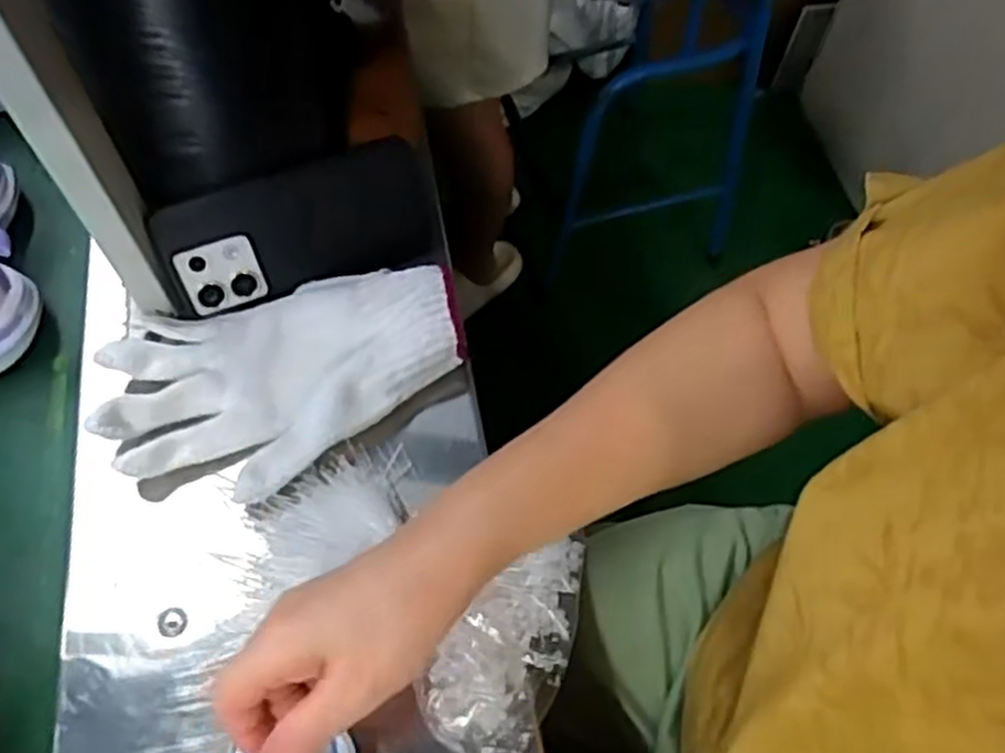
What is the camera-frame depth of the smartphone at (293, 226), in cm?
50.9
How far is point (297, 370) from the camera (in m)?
0.46
